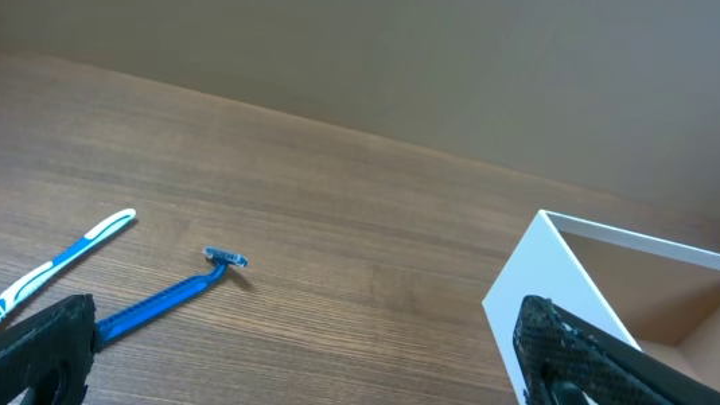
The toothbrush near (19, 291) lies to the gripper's left.
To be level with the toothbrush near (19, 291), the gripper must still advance 13.6 centimeters.
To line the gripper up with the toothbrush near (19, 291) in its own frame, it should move 18.0 centimeters left and 11.8 centimeters down.
